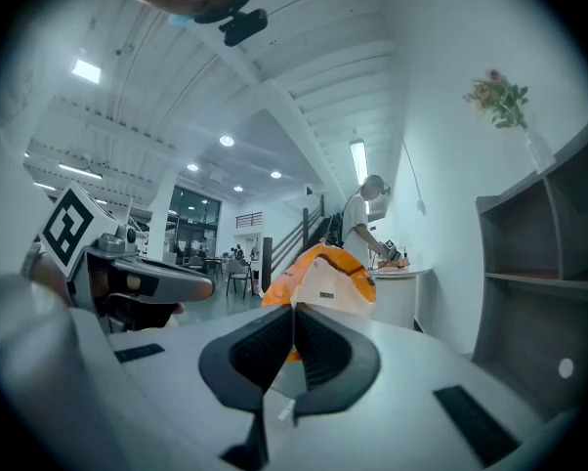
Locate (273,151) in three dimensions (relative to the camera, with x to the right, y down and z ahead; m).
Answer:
(-0.365, -1.503, 2.415)

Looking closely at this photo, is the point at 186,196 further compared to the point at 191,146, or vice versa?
the point at 186,196

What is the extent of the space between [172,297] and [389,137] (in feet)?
8.977

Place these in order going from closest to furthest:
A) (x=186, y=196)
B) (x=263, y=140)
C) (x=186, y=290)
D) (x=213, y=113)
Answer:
1. (x=186, y=290)
2. (x=213, y=113)
3. (x=263, y=140)
4. (x=186, y=196)

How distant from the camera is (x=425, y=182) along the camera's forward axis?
0.996 m

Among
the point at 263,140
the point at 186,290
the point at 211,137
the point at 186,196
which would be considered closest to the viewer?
the point at 186,290

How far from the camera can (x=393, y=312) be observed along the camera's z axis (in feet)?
2.804

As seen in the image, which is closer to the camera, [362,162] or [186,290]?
[186,290]

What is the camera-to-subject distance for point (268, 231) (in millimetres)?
3557

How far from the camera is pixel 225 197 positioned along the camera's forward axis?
422.0 centimetres

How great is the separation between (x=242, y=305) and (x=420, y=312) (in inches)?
106.00

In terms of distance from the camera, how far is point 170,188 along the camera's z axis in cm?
224.9

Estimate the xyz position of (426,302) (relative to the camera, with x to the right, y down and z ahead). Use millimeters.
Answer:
(1305, 673, 1082)

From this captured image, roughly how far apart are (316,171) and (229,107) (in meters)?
1.787

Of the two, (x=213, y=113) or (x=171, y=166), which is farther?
(x=171, y=166)

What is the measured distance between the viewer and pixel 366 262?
3.669 feet

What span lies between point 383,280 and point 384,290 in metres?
0.072

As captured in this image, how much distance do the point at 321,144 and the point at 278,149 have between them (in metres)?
0.757

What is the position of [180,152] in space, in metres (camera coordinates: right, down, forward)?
(-1.966, -1.408, 1.956)

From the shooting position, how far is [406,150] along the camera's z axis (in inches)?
50.10

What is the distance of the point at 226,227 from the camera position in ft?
13.440

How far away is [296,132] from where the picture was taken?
166.2 centimetres

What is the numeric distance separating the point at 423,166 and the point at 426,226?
554mm
